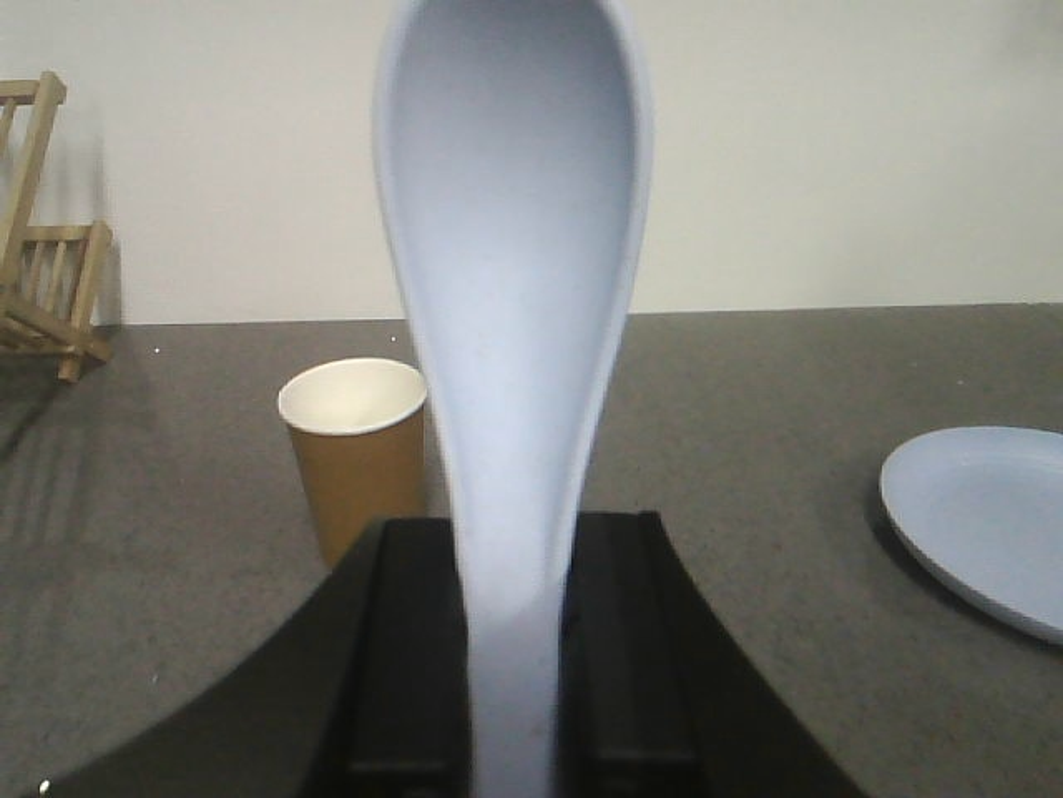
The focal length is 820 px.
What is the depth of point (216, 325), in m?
0.896
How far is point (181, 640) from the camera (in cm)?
48.5
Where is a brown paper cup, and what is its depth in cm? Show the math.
Location: (352, 477)
Endpoints: (301, 473), (422, 437)
Span in the image = √((422 − 301)² + (473 − 437)²) = 126 px
True span ≈ 7.2 cm
Depth = focal length × true span ÷ span in the image = 820 × 7.2 ÷ 126 = 46.9 cm
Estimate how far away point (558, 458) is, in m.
0.111
